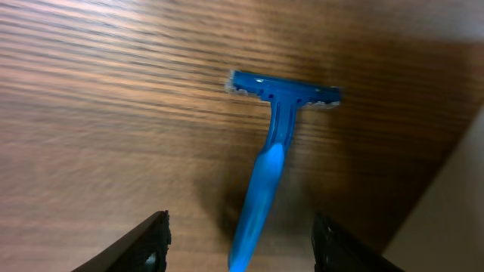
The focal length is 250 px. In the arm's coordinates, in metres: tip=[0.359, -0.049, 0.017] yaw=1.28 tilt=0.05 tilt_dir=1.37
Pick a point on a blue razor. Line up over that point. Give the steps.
Blue razor: pixel (290, 94)
Where the gripper would land: (238, 179)
Offset right in the image ≈ 0.019 m
Offset up in the image ≈ 0.046 m
Image right, in the arm's axes = (cos(yaw), sin(yaw)) = (cos(1.28), sin(1.28)) = (0.287, 0.958)
Image up, in the arm's axes = (-sin(yaw), cos(yaw)) = (-0.958, 0.287)
Move = offset right × image right + offset up × image up = 0.019 × (0.287, 0.958) + 0.046 × (-0.958, 0.287) = (-0.039, 0.031) m
New position = tip + move = (0.359, -0.049) + (-0.039, 0.031) = (0.320, -0.018) m
Length of the move = √((-0.039)² + 0.031²) = 0.050 m
Lined up before the move (within 0.02 m)? 0.050 ≥ 0.02, so no
